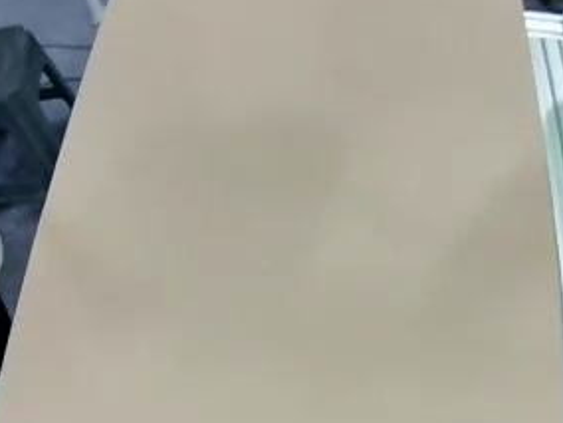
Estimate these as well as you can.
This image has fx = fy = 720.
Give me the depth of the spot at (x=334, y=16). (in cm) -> 97.9 cm
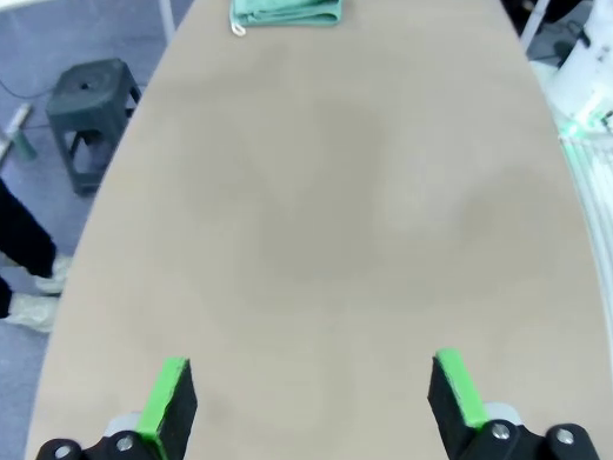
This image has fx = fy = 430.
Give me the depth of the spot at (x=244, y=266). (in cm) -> 41.7 cm
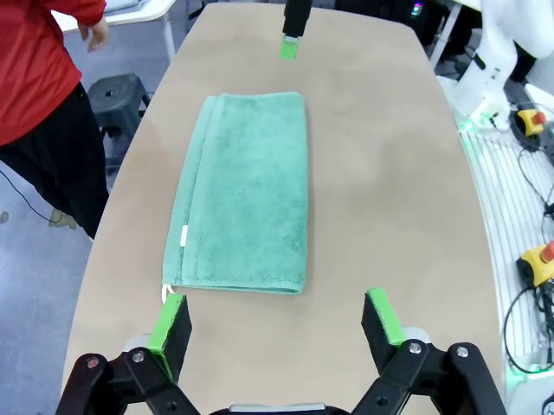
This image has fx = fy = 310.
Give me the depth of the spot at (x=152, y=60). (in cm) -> 197.6 cm
